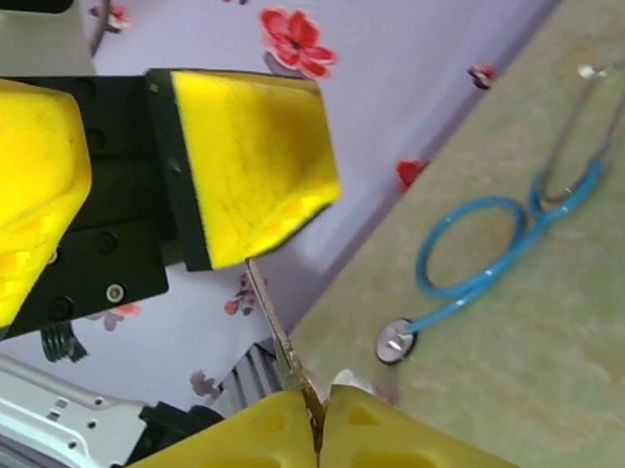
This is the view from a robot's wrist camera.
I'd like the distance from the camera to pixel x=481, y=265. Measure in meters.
About 0.496 m.
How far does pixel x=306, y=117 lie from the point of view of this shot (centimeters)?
About 11.8 cm.
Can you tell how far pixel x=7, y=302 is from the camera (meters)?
About 0.107 m.
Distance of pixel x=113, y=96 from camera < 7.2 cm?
No.
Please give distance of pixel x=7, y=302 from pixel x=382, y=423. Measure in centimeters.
About 7.5 cm.
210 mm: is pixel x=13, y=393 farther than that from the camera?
Yes.
